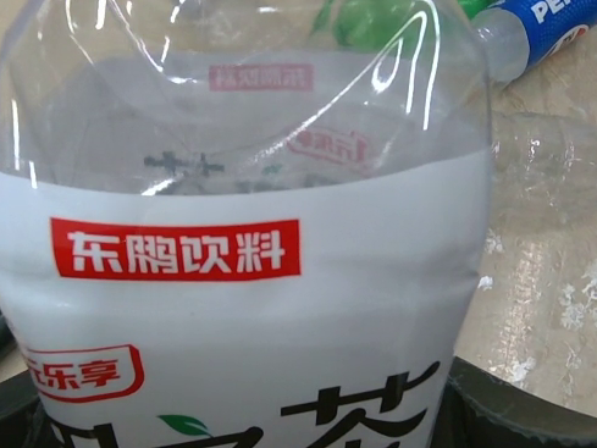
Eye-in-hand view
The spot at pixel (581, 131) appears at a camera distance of 28.5 cm.
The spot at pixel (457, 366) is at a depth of 9.9 cm.
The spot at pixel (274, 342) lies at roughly 5.6 cm from the camera.
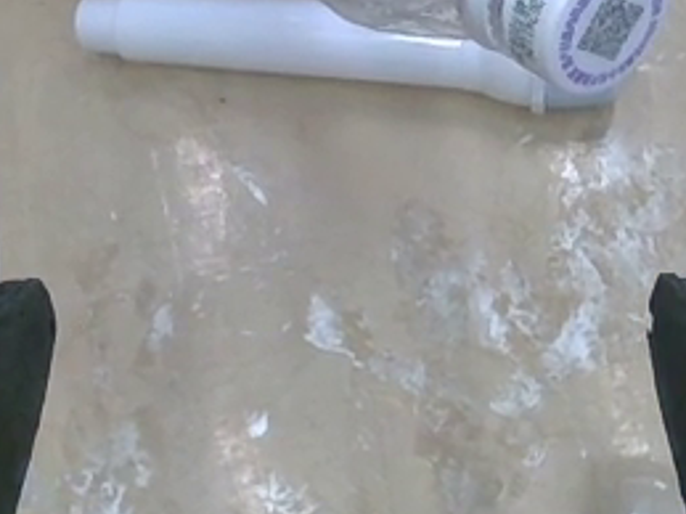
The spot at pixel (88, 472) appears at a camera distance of 43.4 cm.
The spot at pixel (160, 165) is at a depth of 45.6 cm.
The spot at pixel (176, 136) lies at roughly 45.8 cm from the camera.
